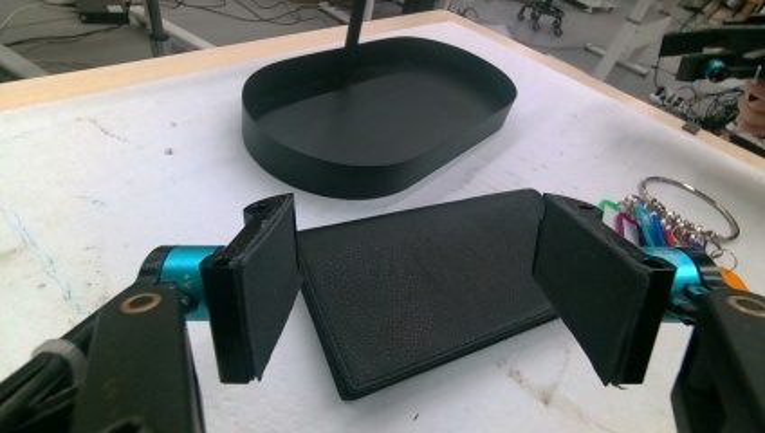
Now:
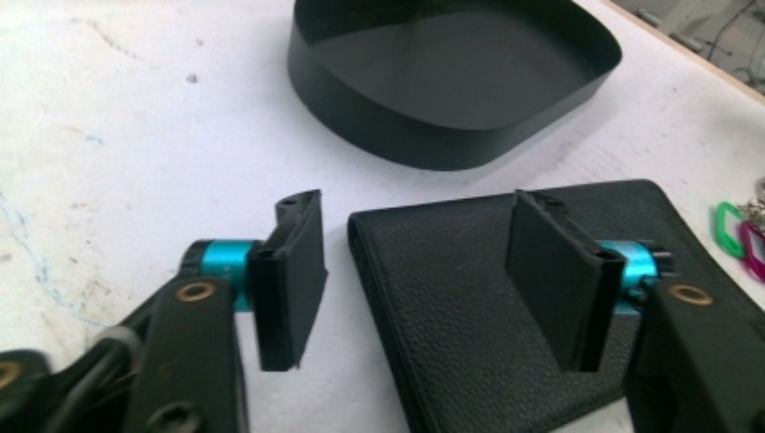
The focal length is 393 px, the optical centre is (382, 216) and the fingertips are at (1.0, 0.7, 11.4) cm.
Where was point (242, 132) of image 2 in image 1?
[208, 187]
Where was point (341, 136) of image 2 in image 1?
[286, 182]
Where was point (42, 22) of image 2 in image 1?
[55, 123]
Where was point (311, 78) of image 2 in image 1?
[258, 143]
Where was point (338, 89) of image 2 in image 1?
[277, 148]
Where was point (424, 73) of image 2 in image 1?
[355, 126]
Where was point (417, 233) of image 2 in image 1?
[348, 246]
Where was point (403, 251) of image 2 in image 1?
[335, 262]
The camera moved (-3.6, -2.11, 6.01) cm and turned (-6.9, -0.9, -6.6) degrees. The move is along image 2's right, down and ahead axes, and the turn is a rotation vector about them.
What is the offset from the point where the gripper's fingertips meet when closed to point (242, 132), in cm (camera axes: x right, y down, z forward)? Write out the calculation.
In image 1: (208, 187)
Lens distortion: small
Without the rotation = (208, 187) rotated by (6.9, 0.9, 6.6) degrees = (219, 119)
Disparity in x = 219 - 242 = -23 px
Pixels from centre = 219 - 382 = -163 px
Depth = (focal length * move right - pixels from centre * move ahead) / disparity = (393 * (-3.6) - (-163) * 6.01) / (-23) = (-1414.8 - (-979.63)) / (-23) = -435.17 / (-23) = 18.9 cm
Right of the camera = (x - centre x) * depth / focal length = (242 - 382) * 18.9 / 393 = -6.7 cm
Down from the camera = (y - centre y) * depth / focal length = (132 - 216) * 18.9 / 393 = -4.0 cm
Offset = (right, down, depth) - fingertips = (-6.7, -4.0, 18.9) - (1.0, 0.7, 11.4) = (-7.7, -4.7, 7.5) cm
Is that point where the fingertips would close? no
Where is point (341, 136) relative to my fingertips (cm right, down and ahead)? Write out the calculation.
In image 1: (286, 182)
Lens distortion: small
Without the rotation = (286, 182) rotated by (6.9, 0.9, 6.6) degrees = (298, 123)
Disparity in x = 298 - 341 = -43 px
Pixels from centre = 298 - 382 = -84 px
Depth = (focal length * move right - pixels from centre * move ahead) / disparity = (393 * (-3.6) - (-84) * 6.01) / (-43) = (-1414.8 - (-504.84)) / (-43) = -909.96 / (-43) = 21.2 cm
Right of the camera = (x - centre x) * depth / focal length = (341 - 382) * 21.2 / 393 = -2.2 cm
Down from the camera = (y - centre y) * depth / focal length = (136 - 216) * 21.2 / 393 = -4.3 cm
Offset = (right, down, depth) - fingertips = (-2.2, -4.3, 21.2) - (1.0, 0.7, 11.4) = (-3.2, -5.0, 9.8) cm
Is that point where the fingertips would close? no
